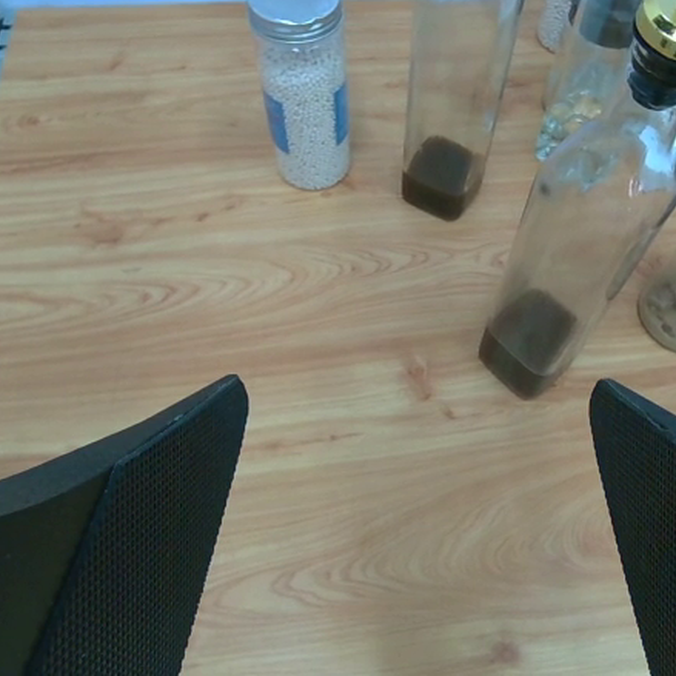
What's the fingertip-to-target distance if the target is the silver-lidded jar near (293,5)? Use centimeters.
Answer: 30.6 cm.
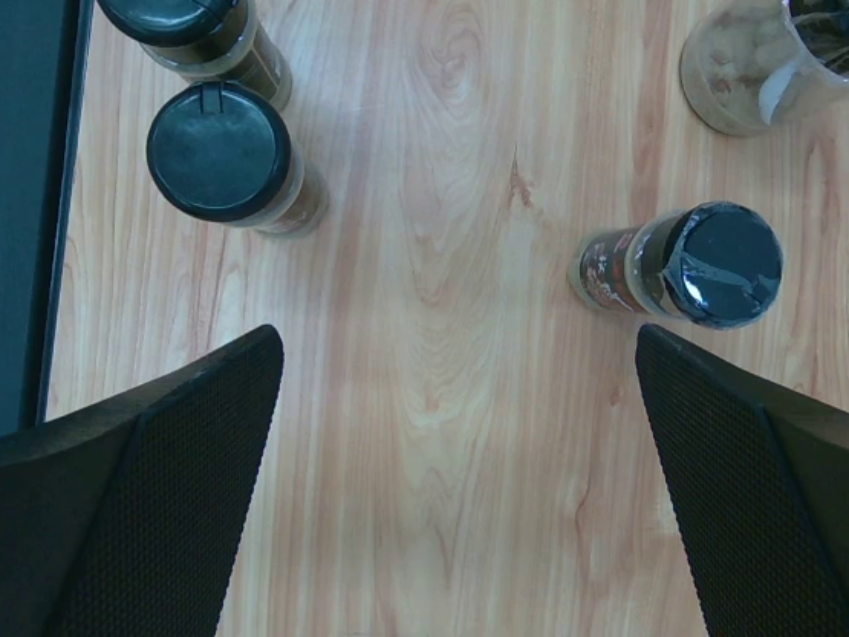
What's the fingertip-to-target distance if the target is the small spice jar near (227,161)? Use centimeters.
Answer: 8.6 cm.
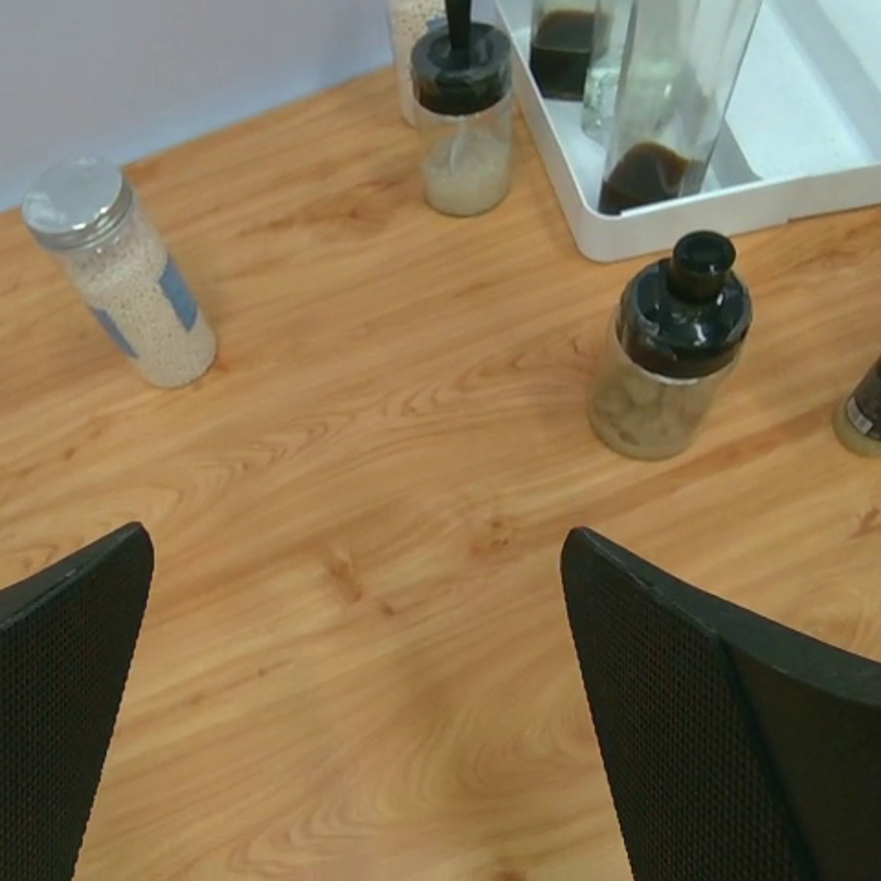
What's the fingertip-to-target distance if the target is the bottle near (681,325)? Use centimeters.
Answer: 23.7 cm.
